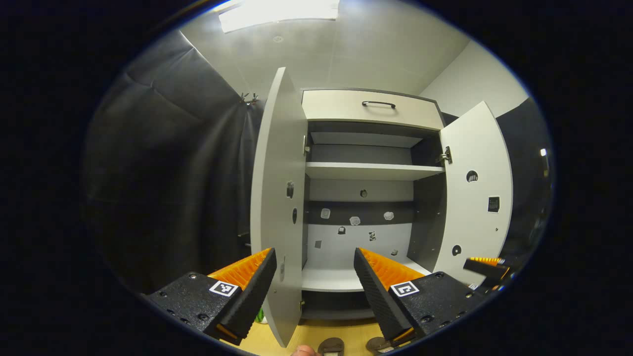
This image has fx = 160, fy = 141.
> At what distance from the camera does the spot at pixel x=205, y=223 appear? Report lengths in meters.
0.515
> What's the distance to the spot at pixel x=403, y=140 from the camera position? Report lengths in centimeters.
64.2
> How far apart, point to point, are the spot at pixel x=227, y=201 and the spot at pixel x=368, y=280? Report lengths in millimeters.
773
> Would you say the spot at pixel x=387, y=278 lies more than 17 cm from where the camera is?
Nope.
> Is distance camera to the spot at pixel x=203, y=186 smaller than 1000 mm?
Yep.
